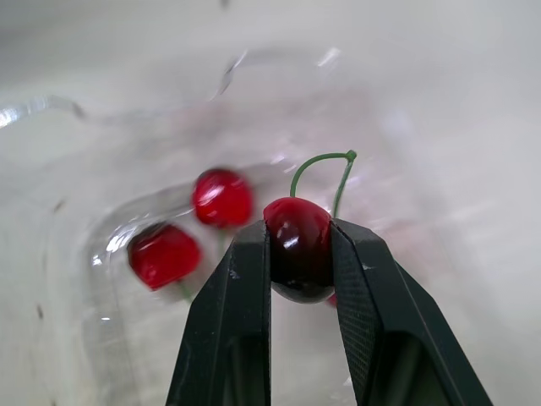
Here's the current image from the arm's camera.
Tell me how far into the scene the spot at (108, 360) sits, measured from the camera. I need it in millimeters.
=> 159 mm
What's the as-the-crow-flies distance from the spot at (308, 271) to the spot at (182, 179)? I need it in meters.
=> 0.115 m
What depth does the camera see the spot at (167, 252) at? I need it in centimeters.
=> 15.4 cm
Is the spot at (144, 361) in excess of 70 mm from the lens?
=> Yes
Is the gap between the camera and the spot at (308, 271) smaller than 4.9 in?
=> Yes
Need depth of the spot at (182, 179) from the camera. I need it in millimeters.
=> 182 mm
